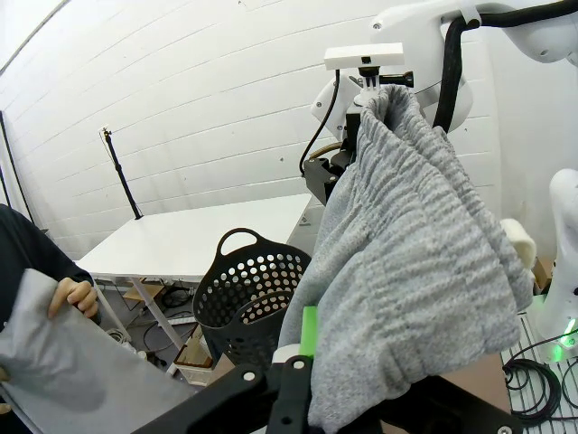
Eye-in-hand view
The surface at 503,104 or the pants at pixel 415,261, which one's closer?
Closer: the pants at pixel 415,261
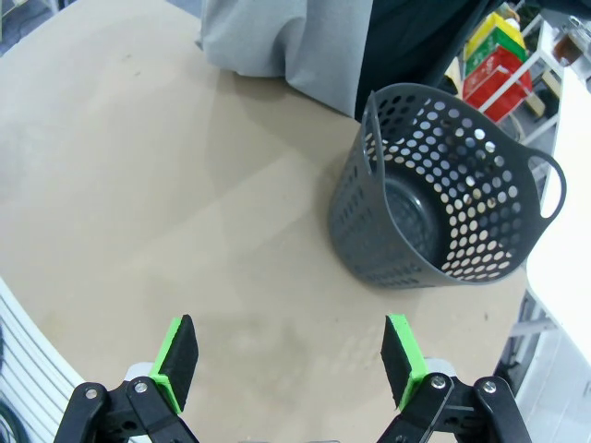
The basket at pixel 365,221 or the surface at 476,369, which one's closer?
Closer: the basket at pixel 365,221
